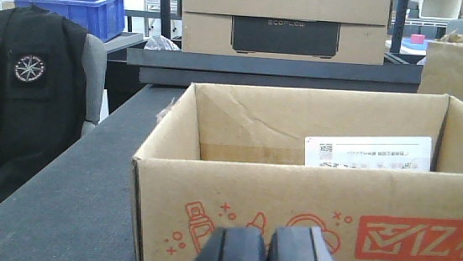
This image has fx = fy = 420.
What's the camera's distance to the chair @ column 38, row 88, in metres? 0.989m
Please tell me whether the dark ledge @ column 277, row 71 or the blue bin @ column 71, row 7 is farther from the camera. the blue bin
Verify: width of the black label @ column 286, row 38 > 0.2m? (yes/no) no
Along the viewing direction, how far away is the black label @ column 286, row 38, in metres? 0.940m
